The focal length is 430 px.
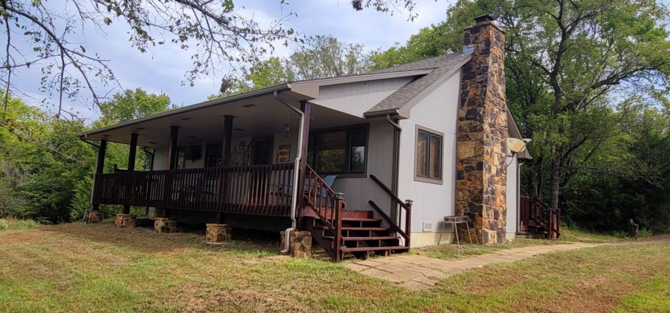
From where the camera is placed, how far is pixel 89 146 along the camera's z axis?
1911 cm

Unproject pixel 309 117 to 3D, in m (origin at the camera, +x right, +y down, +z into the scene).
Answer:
(-0.47, -0.73, 8.07)

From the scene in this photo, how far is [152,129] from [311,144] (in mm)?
4891

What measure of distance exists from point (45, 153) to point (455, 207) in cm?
2067

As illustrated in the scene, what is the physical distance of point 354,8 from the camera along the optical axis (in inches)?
179

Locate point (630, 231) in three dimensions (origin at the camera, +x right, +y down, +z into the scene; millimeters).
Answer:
(10941, 2775, 15922)

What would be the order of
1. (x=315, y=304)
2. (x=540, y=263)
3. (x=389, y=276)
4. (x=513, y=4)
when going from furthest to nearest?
(x=513, y=4)
(x=540, y=263)
(x=389, y=276)
(x=315, y=304)

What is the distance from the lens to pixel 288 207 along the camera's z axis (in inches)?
281

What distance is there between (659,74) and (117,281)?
1987 cm

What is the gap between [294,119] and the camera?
30.8ft

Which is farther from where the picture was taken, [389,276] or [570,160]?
[570,160]

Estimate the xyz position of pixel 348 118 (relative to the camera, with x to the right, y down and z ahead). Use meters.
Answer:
(0.27, -0.76, 8.67)

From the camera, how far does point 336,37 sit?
2692 cm

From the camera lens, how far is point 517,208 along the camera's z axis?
1209 centimetres

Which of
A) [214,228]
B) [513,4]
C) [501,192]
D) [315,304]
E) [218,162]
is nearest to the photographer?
[315,304]

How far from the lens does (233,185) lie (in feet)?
27.1

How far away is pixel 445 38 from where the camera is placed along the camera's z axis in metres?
18.8

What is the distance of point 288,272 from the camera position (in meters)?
5.60

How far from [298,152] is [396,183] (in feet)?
6.96

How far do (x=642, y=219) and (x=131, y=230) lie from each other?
18.6 meters

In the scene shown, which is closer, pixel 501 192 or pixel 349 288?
pixel 349 288

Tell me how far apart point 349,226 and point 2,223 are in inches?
528

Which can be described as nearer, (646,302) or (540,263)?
(646,302)
